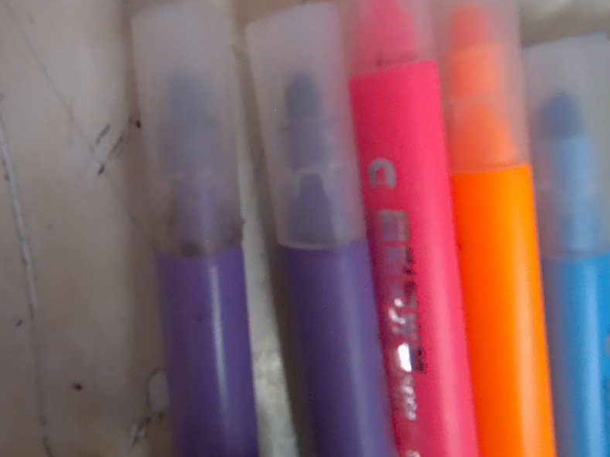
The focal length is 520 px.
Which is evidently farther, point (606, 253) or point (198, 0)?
point (606, 253)

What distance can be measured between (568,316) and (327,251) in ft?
0.155

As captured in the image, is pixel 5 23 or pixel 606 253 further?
pixel 606 253

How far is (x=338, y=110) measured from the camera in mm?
92

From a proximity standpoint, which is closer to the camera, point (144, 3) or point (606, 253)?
point (144, 3)

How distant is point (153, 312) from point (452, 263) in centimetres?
5.3

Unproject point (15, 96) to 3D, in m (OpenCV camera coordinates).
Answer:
(-0.048, -0.020, 0.077)

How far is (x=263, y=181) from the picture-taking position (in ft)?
0.314

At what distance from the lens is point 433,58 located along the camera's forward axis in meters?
0.093

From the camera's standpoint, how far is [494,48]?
98 millimetres

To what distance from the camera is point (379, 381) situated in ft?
0.322

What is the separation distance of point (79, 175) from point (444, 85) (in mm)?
64

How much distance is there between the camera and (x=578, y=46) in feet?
0.336

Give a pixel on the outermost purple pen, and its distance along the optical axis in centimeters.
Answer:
[207, 360], 8.3 centimeters

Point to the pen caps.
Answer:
(187, 117)

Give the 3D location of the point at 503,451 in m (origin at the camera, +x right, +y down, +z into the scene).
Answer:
(0.035, 0.038, 0.108)

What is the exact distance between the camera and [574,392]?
111 mm

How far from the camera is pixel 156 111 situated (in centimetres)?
8.3

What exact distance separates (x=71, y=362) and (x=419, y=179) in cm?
6.7
